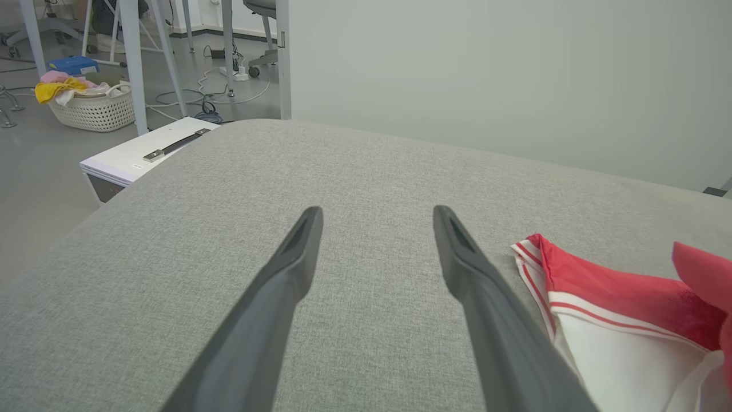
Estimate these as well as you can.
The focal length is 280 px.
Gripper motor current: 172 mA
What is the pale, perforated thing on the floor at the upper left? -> It is a basket with cloth items in it.
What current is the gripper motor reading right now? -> The gripper motor current reads 172 mA.
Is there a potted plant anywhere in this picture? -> No, there is no potted plant in view.
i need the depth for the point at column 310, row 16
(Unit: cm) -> 61.1
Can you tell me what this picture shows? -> Two gripper fingers reach over a grey fabric-like surface with a red and white cloth item on the right, while a laundry basket, table legs and cables are visible on the floor in the background.
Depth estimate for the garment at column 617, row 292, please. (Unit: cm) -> 23.9
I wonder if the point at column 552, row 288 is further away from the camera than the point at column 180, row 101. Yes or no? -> no
